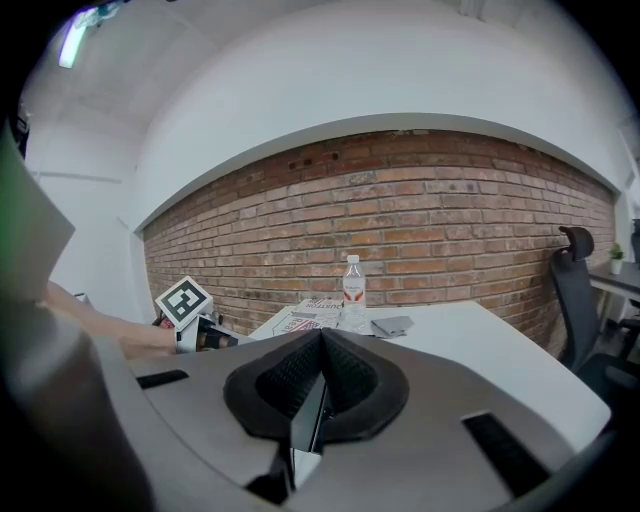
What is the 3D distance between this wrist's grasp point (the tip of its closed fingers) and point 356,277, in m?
0.305

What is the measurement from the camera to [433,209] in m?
0.477

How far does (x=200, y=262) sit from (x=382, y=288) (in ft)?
3.598

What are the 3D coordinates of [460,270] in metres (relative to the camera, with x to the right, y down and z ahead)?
(0.536, 0.060, 0.459)

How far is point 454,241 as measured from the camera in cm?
46.0

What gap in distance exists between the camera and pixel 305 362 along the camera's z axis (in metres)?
0.083

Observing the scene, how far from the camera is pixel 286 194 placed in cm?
63.6

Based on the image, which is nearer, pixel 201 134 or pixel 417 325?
pixel 417 325

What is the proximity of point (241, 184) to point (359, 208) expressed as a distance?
61.8 cm

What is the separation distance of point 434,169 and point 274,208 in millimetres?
690

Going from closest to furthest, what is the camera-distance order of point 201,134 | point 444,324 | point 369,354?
point 369,354 → point 444,324 → point 201,134

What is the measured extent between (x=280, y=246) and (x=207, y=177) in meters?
0.575

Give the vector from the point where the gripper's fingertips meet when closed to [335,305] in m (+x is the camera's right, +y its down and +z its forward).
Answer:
(0.061, 0.135, 0.439)

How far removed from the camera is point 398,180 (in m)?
0.503

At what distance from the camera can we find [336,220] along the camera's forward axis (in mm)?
583

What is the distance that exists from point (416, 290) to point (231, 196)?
99.4cm

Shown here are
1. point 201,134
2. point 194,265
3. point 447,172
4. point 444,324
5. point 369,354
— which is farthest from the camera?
point 194,265

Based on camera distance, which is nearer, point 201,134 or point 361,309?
point 361,309

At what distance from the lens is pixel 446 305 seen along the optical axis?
0.470m

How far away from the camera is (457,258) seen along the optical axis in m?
0.460

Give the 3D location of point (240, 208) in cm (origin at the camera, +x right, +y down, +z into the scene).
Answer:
(-42.0, -24.3, 71.8)

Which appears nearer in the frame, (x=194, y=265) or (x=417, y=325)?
(x=417, y=325)

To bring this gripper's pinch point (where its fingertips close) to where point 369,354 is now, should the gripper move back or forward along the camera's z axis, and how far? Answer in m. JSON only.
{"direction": "back", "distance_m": 0.037}

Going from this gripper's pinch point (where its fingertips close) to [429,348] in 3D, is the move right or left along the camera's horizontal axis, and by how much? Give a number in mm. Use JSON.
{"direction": "right", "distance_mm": 275}

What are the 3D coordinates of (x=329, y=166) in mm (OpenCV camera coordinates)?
(35, -365, 572)

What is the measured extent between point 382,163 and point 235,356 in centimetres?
66.9

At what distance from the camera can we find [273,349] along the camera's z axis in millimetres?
76
